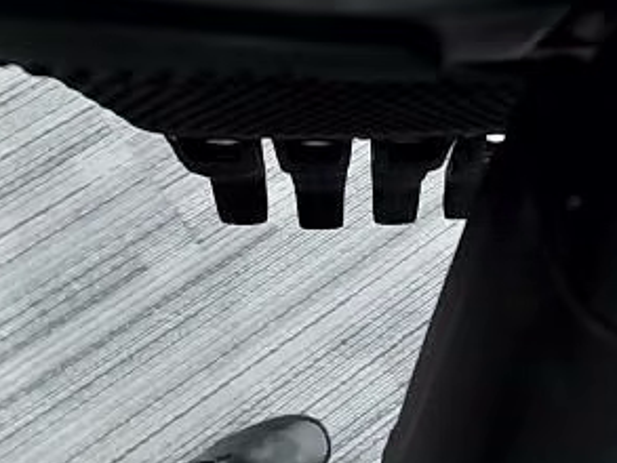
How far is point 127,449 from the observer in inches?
22.33

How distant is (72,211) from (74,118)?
0.09m

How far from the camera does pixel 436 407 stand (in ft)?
0.20

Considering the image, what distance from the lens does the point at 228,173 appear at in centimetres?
13.4

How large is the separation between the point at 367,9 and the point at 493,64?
0.041ft

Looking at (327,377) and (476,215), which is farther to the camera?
(327,377)

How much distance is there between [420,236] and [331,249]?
0.297 feet

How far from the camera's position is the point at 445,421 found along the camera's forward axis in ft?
0.19

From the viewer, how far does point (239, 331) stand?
1.981 feet

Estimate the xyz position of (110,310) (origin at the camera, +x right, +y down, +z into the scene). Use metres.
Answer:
(-0.180, 0.074, 0.605)

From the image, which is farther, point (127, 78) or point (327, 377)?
point (327, 377)

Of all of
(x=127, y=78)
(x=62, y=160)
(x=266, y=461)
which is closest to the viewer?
(x=127, y=78)

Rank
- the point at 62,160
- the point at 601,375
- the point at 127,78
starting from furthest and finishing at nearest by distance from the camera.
the point at 62,160 → the point at 127,78 → the point at 601,375

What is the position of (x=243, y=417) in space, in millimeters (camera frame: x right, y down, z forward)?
(-59, 171, 579)

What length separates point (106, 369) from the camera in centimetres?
58.8

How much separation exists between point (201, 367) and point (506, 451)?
56.0 centimetres

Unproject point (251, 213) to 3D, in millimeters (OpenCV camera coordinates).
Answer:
(-14, -4, 163)

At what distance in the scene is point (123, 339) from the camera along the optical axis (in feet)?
1.96

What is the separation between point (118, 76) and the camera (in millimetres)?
73

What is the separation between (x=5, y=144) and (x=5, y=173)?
0.097 feet

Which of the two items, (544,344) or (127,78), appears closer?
(544,344)

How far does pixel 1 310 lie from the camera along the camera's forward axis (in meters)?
0.60

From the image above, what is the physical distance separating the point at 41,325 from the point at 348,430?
0.29 meters
